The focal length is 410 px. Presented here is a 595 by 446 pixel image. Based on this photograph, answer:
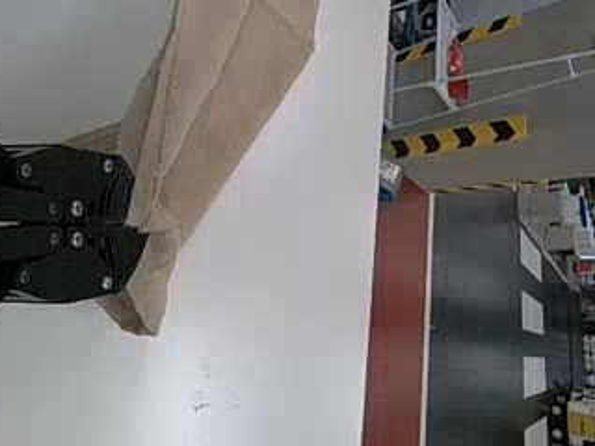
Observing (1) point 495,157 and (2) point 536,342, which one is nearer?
(1) point 495,157

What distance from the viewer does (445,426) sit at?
3.139 meters

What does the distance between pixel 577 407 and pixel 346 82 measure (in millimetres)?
8570

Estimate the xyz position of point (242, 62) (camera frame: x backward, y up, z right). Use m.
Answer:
(-0.433, 0.174, -0.060)

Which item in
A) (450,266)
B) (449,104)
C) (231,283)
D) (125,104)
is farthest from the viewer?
(450,266)

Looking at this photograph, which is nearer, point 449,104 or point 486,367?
point 449,104

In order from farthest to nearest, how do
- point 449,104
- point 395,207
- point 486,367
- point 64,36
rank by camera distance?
point 486,367
point 395,207
point 449,104
point 64,36

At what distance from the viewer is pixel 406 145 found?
8.103 ft

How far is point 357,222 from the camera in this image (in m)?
0.628

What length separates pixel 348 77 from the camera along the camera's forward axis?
2.077 ft

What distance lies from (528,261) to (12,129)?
743.6 cm

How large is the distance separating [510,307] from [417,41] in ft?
13.157

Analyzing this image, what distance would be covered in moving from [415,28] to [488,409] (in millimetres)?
3711

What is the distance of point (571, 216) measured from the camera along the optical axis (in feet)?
22.582

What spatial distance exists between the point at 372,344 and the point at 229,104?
211.3 cm

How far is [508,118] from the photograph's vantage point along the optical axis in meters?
2.117

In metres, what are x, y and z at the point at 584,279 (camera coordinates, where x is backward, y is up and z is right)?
(-12.195, -1.682, 8.504)

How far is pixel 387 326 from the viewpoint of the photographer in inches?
96.99

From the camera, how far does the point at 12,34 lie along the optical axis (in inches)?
10.58

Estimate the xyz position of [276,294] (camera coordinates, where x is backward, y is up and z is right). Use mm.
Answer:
(-469, -83, -25)

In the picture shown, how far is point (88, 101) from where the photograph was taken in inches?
12.11

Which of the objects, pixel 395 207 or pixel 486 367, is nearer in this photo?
pixel 395 207

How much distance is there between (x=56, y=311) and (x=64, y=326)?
0.49 inches
